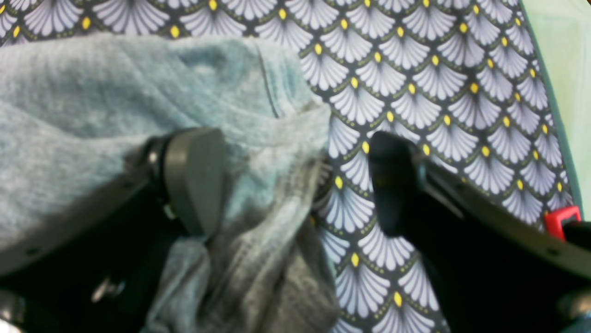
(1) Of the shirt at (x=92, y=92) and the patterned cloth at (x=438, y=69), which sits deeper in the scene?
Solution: The patterned cloth
